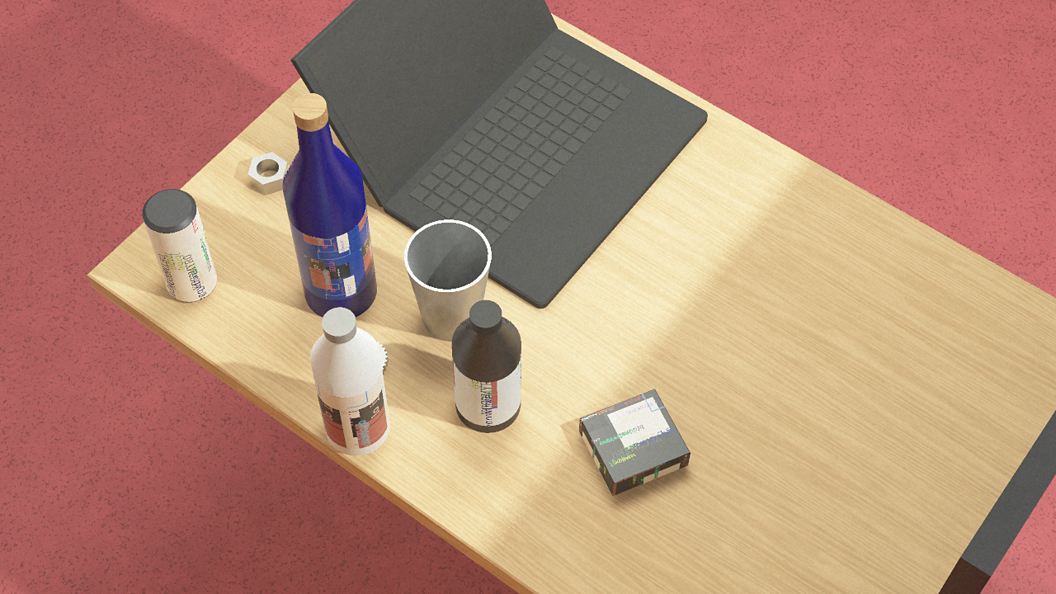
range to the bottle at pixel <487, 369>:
4.8 ft
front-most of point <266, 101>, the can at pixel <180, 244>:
The can at pixel <180, 244>
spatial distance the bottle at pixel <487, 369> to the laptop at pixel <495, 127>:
1.3 ft
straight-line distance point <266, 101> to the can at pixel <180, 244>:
3.6 ft
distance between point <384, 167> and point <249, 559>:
2.4 ft
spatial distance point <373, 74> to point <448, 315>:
0.9 ft
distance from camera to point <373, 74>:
5.4 ft
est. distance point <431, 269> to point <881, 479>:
1.6 ft
